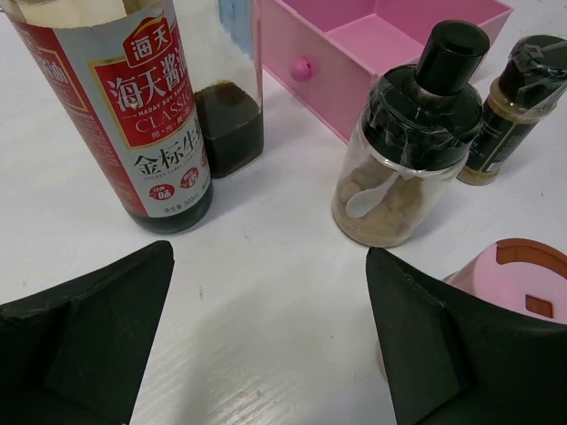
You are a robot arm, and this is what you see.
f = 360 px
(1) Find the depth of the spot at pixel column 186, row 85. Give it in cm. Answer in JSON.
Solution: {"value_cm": 18.0}
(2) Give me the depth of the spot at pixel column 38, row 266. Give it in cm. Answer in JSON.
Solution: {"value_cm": 23.6}
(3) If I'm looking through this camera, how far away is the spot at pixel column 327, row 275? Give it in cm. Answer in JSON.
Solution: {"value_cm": 24.0}
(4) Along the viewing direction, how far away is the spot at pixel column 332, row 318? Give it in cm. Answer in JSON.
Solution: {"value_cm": 22.4}
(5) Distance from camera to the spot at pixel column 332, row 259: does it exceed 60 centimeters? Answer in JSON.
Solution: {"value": false}
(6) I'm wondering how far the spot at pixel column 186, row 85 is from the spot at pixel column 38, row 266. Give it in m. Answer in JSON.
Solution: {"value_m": 0.162}
